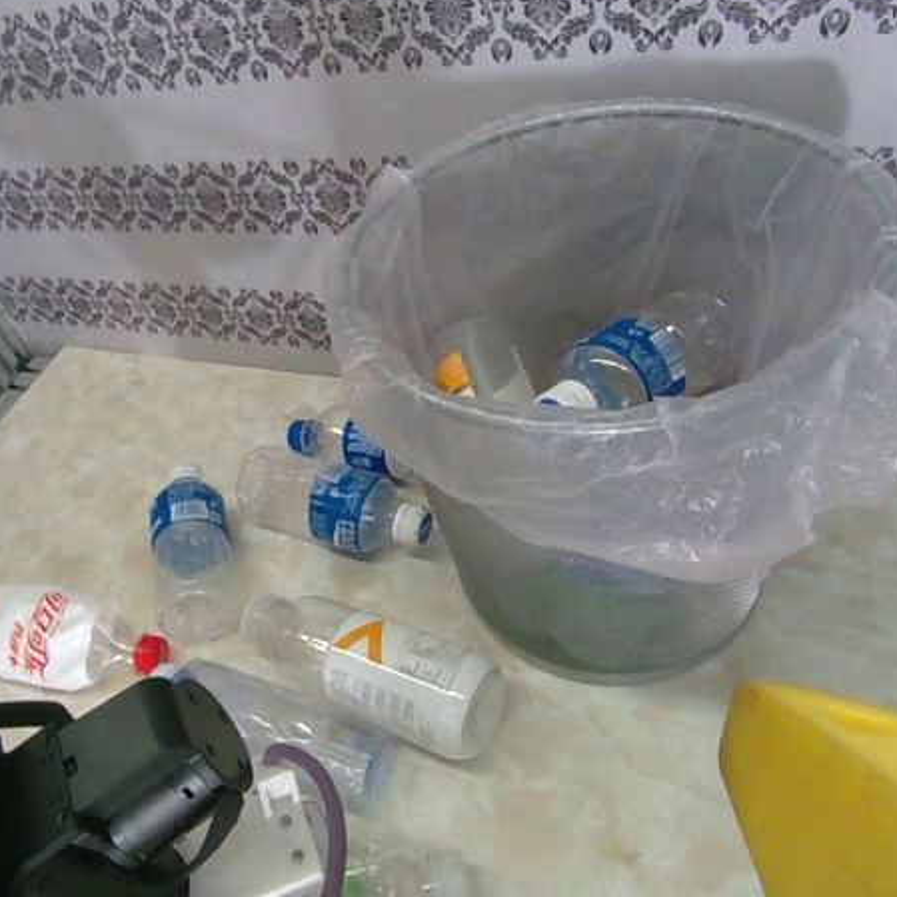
What's the lateral misalignment of the white cap at (566, 388) relative to the jaws? Roughly is fine. Answer: 132 mm to the right
What forward distance along the gripper's axis separates the fingertips from the white cap at (566, 388)? Roughly is fine. Answer: about 339 mm
